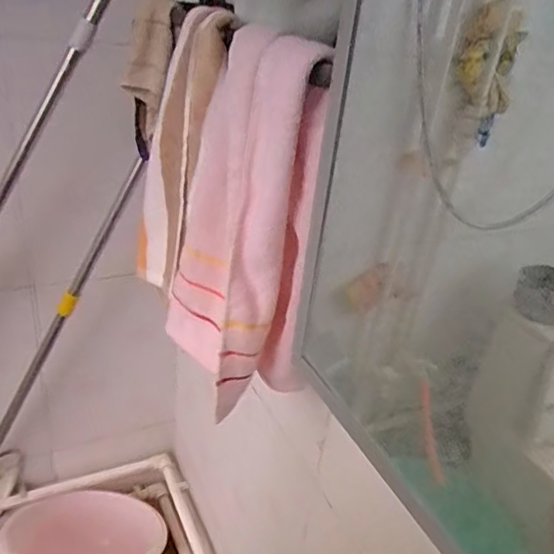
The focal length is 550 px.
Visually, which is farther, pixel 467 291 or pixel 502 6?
pixel 467 291

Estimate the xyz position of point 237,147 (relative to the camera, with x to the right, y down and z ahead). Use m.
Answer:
(-0.036, -0.117, 0.491)

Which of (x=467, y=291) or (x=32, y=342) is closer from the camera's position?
(x=32, y=342)

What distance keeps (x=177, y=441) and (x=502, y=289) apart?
1.01 m

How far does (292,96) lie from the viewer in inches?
16.95

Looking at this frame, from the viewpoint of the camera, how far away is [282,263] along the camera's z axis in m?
0.50

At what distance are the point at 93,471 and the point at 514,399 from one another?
1.28 meters

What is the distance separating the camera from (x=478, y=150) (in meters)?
1.36

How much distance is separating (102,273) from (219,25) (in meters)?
0.64

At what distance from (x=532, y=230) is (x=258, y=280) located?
1223mm

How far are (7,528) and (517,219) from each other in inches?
58.14

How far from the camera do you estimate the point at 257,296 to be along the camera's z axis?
51.2 cm

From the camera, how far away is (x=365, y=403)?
1579 millimetres

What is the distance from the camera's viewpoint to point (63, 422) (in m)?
1.25

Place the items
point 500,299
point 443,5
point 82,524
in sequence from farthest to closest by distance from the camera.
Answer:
point 500,299 > point 82,524 > point 443,5

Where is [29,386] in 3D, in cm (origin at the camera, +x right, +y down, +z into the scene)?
(-54.3, 24.1, 119.9)

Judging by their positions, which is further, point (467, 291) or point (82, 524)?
point (467, 291)

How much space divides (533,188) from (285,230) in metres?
1.16

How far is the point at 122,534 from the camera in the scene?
1.35 meters

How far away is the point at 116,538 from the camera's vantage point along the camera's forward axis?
1340 millimetres

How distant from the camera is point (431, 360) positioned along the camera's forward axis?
1725mm

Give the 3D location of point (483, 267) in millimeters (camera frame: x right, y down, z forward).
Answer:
(586, -27, 1550)

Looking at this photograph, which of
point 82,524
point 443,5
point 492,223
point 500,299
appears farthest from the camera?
point 500,299
